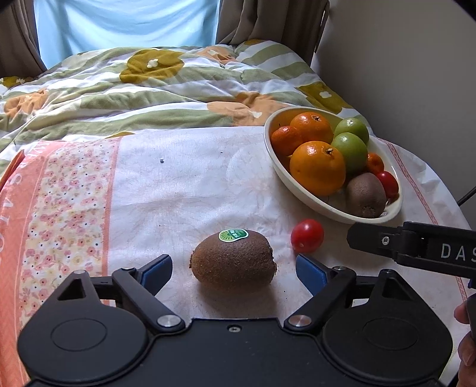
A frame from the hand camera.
Operator: If crop_x is updated from the green apple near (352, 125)'s center x to the brown kiwi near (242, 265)'s center x, does the crop move toward the right or left?
Robot: left
Operator: A list sorted from nearest to farthest from the camera puts the brown kiwi before the green apple. Is that order correct or wrong?
Robot: correct
Operator: If this photo were turned upside down, which would then appear higher in it: the brown kiwi or the green apple?
Robot: the brown kiwi
Operator: Which side of the brown kiwi is the inner side, facing the green apple, in the image, right or left?
Robot: right
Operator: The orange near (316, 165) should sit in the middle of the final image. Adding canvas is not allowed, only trimming: which side, right or left?
Robot: left
Operator: If a depth map placed the green apple at the distance where the brown kiwi really is, would the mapped distance for the green apple be too high or too low?
Robot: too low
